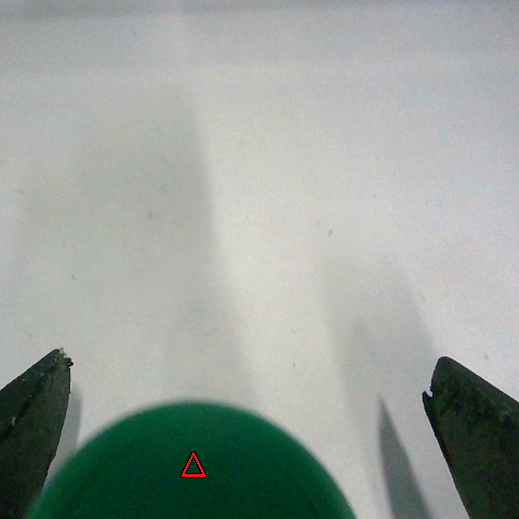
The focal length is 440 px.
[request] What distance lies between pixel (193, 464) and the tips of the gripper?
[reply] It measures 0.031 metres.
